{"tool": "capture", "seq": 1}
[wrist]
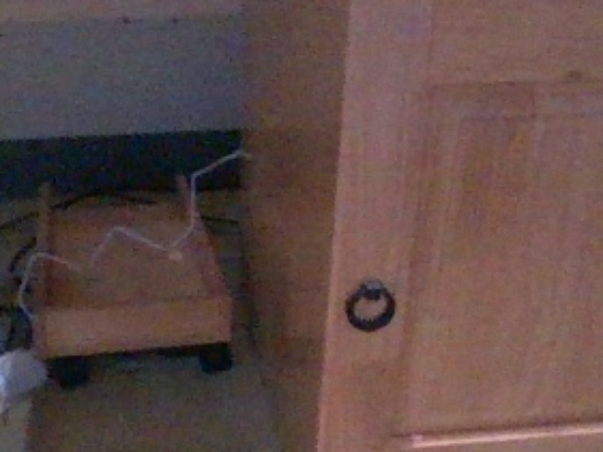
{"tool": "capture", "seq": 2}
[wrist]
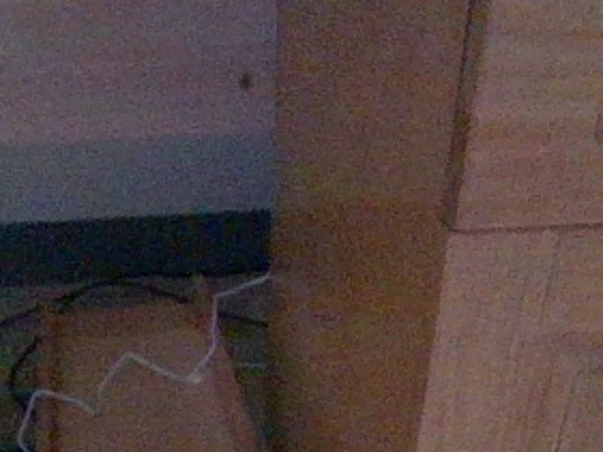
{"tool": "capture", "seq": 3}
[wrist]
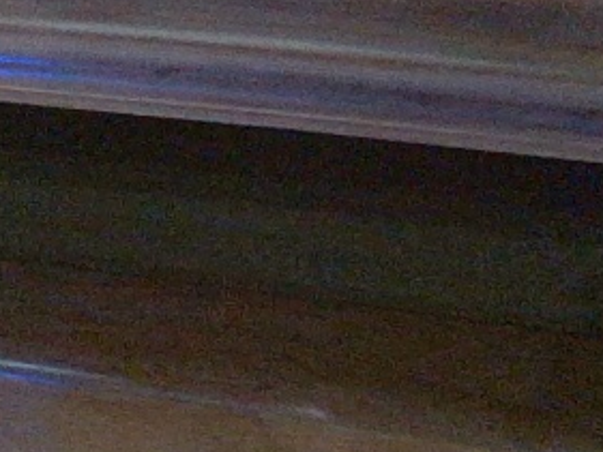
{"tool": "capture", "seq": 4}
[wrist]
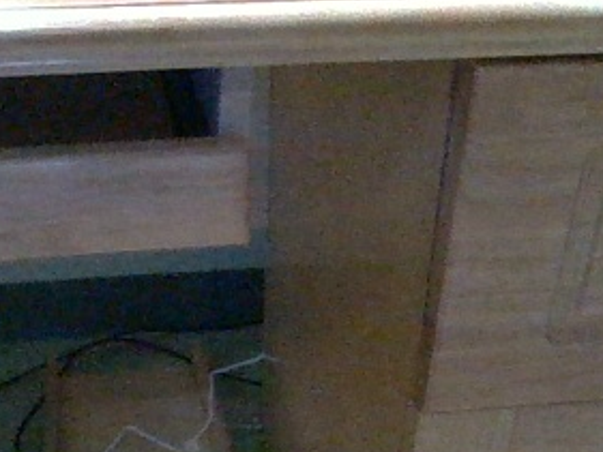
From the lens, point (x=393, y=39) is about 38 centimeters away.
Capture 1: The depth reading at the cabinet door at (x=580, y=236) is 73 centimeters.
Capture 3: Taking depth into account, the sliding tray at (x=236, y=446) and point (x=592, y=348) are 5 centimeters apart.
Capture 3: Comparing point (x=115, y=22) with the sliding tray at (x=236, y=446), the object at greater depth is the sliding tray at (x=236, y=446).
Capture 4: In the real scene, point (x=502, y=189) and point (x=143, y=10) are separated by 20 centimeters, point to point.
